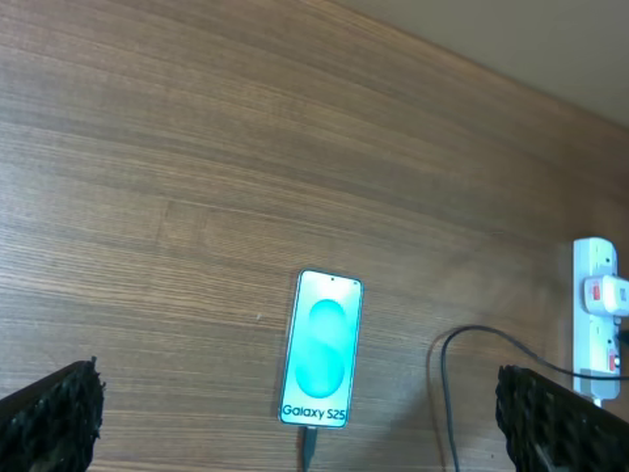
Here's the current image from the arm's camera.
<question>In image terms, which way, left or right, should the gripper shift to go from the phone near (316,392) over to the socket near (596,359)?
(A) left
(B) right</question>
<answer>(B)</answer>
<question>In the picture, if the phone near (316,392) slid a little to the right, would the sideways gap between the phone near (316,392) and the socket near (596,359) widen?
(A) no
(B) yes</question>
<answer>(A)</answer>
